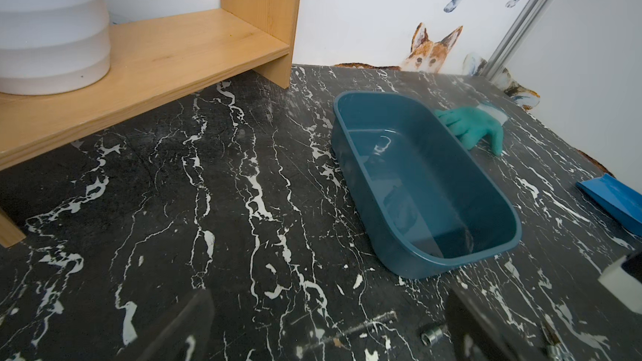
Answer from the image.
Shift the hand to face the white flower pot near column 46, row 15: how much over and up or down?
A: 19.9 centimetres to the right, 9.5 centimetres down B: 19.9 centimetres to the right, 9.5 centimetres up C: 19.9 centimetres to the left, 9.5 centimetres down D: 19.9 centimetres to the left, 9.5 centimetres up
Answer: D: 19.9 centimetres to the left, 9.5 centimetres up
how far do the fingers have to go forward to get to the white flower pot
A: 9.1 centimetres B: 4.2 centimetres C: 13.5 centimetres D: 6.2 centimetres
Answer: C: 13.5 centimetres
